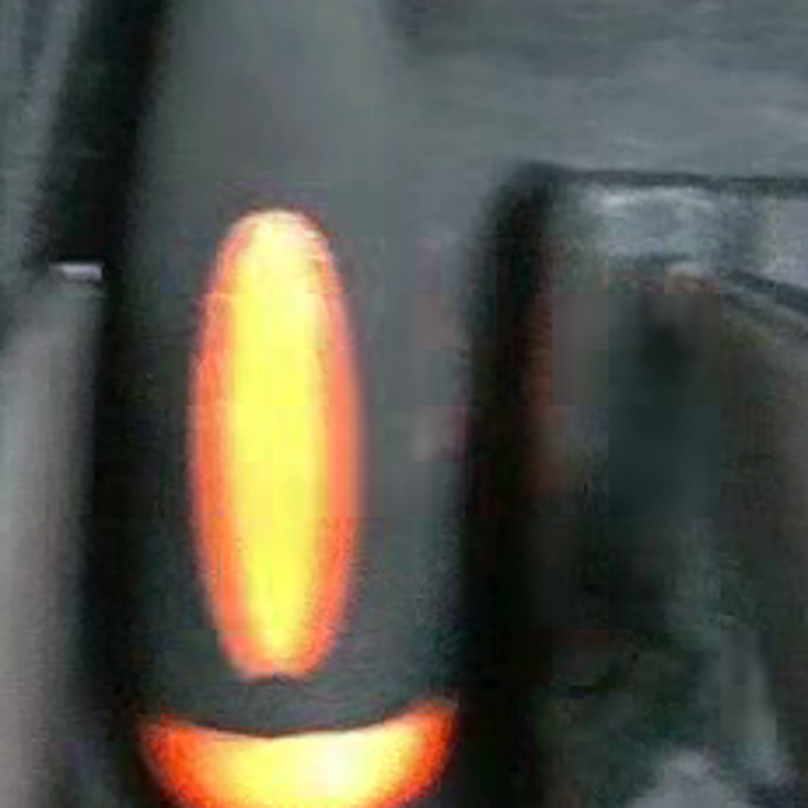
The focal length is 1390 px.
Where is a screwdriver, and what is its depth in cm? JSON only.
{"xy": [264, 445], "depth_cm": 9.1}
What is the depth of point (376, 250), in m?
0.094
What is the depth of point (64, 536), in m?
0.097
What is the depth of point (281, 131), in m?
0.095
